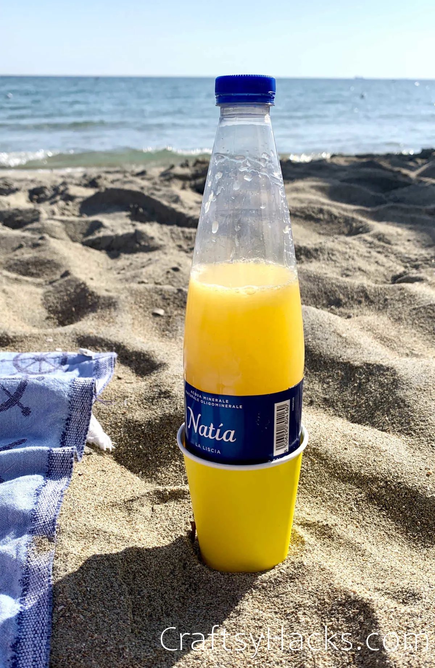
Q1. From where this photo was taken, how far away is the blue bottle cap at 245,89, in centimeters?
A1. The camera is 50.9 centimeters from the blue bottle cap at 245,89.

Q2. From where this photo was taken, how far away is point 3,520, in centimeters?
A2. The camera is 59.6 centimeters from point 3,520.

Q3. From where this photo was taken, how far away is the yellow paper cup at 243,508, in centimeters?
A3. The camera is 54.9 centimeters from the yellow paper cup at 243,508.

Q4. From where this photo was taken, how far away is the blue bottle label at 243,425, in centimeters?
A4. The camera is 51.9 centimeters from the blue bottle label at 243,425.

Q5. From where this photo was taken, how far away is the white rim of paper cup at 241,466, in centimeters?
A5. The camera is 52.6 centimeters from the white rim of paper cup at 241,466.

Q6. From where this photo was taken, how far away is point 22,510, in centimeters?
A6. The camera is 59.9 centimeters from point 22,510.

